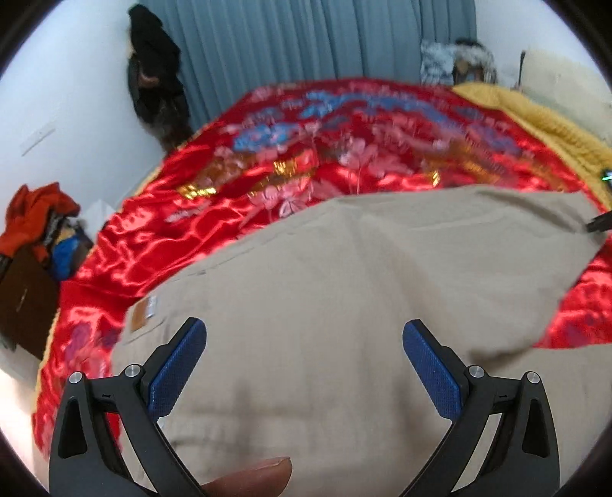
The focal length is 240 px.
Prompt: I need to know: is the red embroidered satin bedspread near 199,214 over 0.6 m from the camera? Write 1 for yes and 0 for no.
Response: 0

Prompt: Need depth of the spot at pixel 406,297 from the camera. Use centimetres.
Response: Looks like 18.7 cm.

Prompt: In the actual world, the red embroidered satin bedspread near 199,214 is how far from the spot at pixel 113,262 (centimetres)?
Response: 18.2 cm or so.

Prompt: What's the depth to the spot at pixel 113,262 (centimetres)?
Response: Maybe 30.0 cm.

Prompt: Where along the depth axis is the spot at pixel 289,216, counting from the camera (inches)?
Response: About 11.1 in.

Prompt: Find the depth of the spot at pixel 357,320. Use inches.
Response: Depth: 7.0 in.

